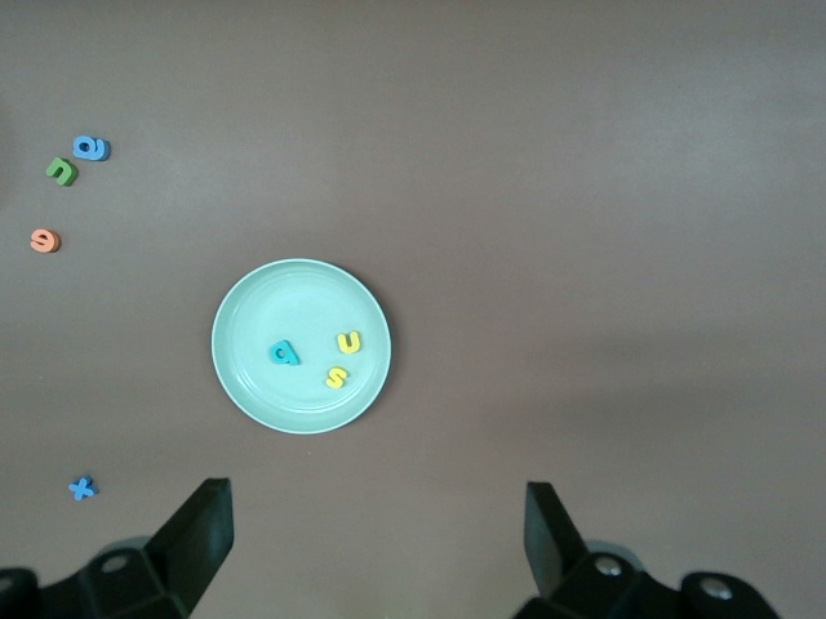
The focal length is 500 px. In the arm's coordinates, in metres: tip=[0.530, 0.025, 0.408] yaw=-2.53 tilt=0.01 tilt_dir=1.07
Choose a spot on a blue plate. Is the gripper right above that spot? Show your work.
Blue plate: pixel (300, 302)
Going straight down, the gripper lands at: (407, 320)
Error right in the picture ≈ -0.121 m
Error up in the picture ≈ 0.023 m
Picture right, in the arm's axes = (cos(yaw), sin(yaw)) = (cos(-2.53), sin(-2.53)) = (-0.819, -0.574)
Picture up, in the arm's axes = (-sin(yaw), cos(yaw)) = (0.574, -0.819)
Move = error right · picture right + error up · picture up = -0.121 · (-0.819, -0.574) + 0.023 · (0.574, -0.819) = (0.112, 0.051) m
New position = tip + move = (0.530, 0.025) + (0.112, 0.051) = (0.642, 0.076) m
Distance to move = √(0.112² + 0.051²) = 0.123 m
Lined up (within 0.02 m)? 0.123 ≥ 0.02, so no
